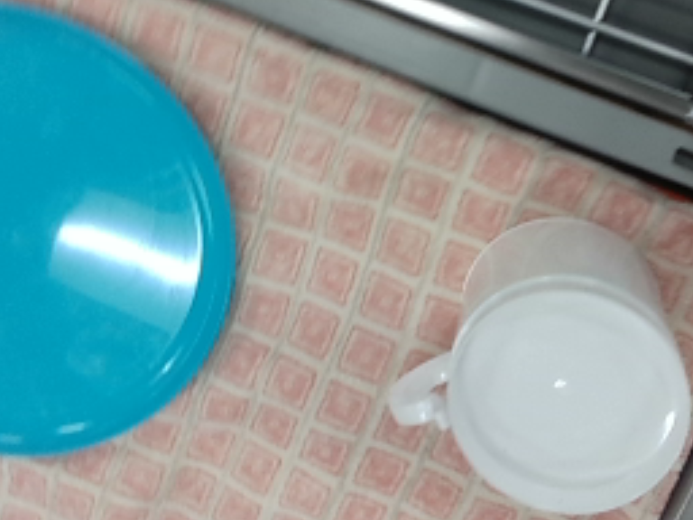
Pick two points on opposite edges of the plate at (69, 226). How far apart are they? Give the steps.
Actual size ≈ 15.3 cm
Opposite edges: (97, 39), (97, 442)
Size in the image = 442 - 39 = 403 px
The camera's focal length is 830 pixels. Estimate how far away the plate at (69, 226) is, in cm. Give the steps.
Depth = focal length · actual size / size in the image = 830 · 15.3 / 403 = 31.5 cm
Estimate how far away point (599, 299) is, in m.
0.225
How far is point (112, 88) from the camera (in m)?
0.299
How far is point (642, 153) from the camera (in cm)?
27.0
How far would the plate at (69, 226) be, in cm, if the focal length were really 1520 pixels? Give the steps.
Depth = focal length · actual size / size in the image = 1520 · 15.3 / 403 = 57.7 cm
